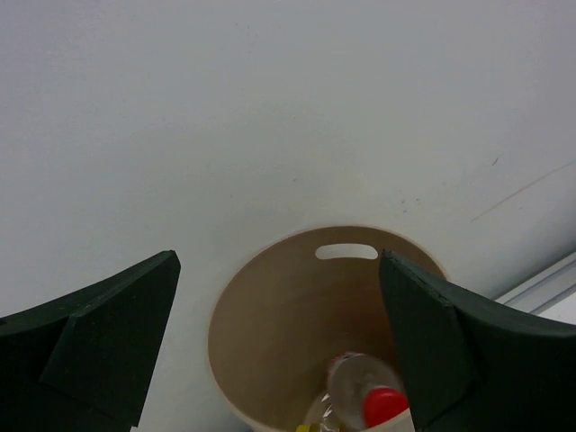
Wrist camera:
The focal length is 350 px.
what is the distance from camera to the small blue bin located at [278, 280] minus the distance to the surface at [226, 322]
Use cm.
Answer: I can't spot any small blue bin.
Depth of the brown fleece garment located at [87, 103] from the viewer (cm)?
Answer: I can't spot any brown fleece garment.
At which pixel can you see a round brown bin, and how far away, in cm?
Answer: [271, 315], 34.4 centimetres
